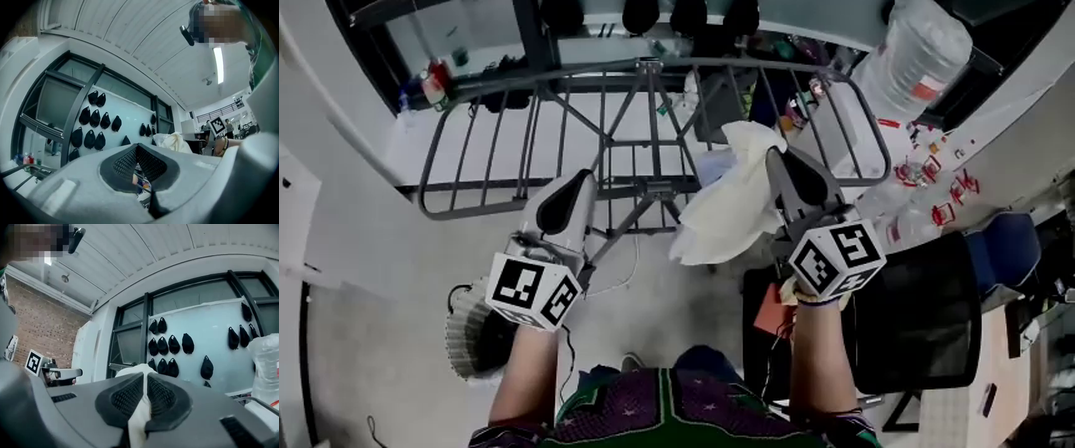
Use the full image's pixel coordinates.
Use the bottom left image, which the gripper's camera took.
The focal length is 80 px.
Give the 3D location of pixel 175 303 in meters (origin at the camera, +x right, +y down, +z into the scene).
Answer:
(0.659, -0.607, 1.286)

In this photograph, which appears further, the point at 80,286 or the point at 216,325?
the point at 80,286

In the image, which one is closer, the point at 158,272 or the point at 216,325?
the point at 216,325

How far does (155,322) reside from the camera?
48.98 inches

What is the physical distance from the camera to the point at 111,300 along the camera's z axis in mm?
1908

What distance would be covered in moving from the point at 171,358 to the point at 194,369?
333mm

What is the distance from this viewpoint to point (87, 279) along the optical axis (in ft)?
4.875

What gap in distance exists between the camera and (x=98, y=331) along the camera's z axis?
68.41 inches

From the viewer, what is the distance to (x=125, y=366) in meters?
1.344

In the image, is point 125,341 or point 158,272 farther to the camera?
point 125,341

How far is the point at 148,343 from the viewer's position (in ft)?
3.914

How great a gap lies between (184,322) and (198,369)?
652 mm

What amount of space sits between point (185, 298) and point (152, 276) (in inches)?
29.06

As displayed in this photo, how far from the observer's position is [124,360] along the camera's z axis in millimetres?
1817

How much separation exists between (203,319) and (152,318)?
0.833m

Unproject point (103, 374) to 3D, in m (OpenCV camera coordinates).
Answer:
(-0.782, 0.822, 1.521)

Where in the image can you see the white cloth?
(137, 419)

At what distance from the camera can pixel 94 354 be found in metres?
1.514
